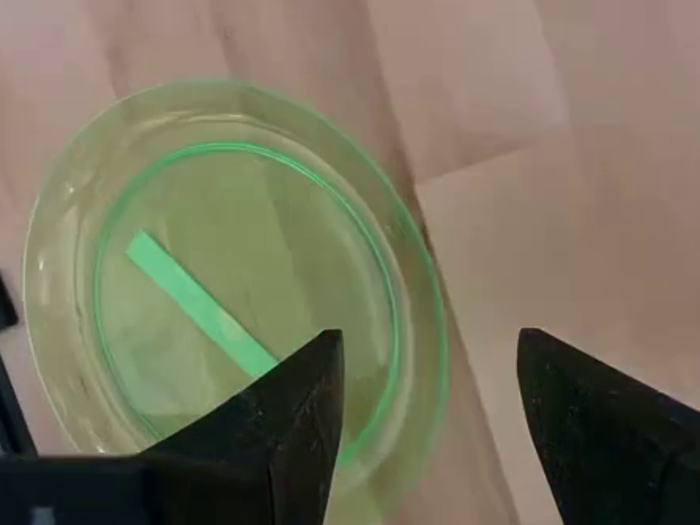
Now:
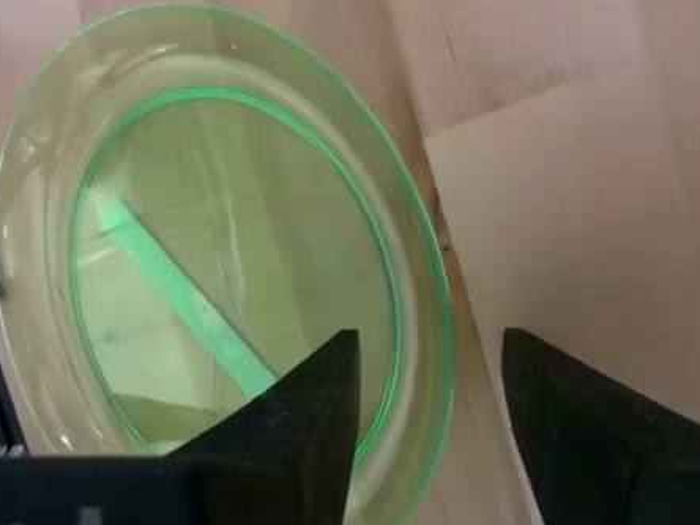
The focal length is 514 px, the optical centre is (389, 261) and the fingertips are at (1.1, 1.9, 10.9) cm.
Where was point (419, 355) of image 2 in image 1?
[416, 352]
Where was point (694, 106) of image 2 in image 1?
[608, 162]
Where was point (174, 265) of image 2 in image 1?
[197, 285]
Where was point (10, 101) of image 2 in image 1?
[38, 149]
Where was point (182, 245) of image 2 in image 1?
[204, 268]
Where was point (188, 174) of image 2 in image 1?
[210, 209]
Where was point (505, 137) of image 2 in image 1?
[477, 185]
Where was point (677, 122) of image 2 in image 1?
[597, 173]
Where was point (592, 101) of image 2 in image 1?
[537, 159]
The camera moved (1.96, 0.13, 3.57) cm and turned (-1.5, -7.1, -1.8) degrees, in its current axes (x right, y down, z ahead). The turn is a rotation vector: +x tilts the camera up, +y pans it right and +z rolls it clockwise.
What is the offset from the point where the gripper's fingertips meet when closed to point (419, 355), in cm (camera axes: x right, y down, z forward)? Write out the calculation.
Match in image 1: (416, 352)
Lens distortion: small
With the camera's turn undone = (416, 352) rotated by (1.5, 7.1, 1.8) degrees = (478, 341)
Shift in x = 478 - 419 = 59 px
Pixels from centre = 478 - 389 = 89 px
Depth = (focal length * move right - pixels from centre * move ahead) / shift = (514 * 1.96 - 89 * 3.57) / 59 = (1007.44 - 317.73) / 59 = 689.71 / 59 = 11.7 cm
Right of the camera = (x - centre x) * depth / focal length = (419 - 389) * 11.7 / 514 = 0.7 cm
Down from the camera = (y - centre y) * depth / focal length = (355 - 261) * 11.7 / 514 = 2.1 cm
From the fingertips = (right, down, depth) - fingertips = (0.7, 2.1, 11.7) - (1.1, 1.9, 10.9) = (-0.4, 0.2, 0.8) cm
Would closing now pinch that exact spot? maybe
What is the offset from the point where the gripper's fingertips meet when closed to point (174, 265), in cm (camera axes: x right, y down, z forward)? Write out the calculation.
Match in image 1: (197, 285)
Lens distortion: small
With the camera's turn undone = (197, 285) rotated by (1.5, 7.1, 1.8) degrees = (266, 266)
Shift in x = 266 - 174 = 92 px
Pixels from centre = 266 - 389 = -123 px
Depth = (focal length * move right - pixels from centre * move ahead) / shift = (514 * 1.96 - (-123) * 3.57) / 92 = (1007.44 - (-439.11)) / 92 = 1446.55 / 92 = 15.7 cm
Right of the camera = (x - centre x) * depth / focal length = (174 - 389) * 15.7 / 514 = -6.6 cm
Down from the camera = (y - centre y) * depth / focal length = (265 - 261) * 15.7 / 514 = 0.1 cm
From the fingertips = (right, down, depth) - fingertips = (-6.6, 0.1, 15.7) - (1.1, 1.9, 10.9) = (-7.7, -1.8, 4.8) cm
Would closing now pinch that exact spot? no
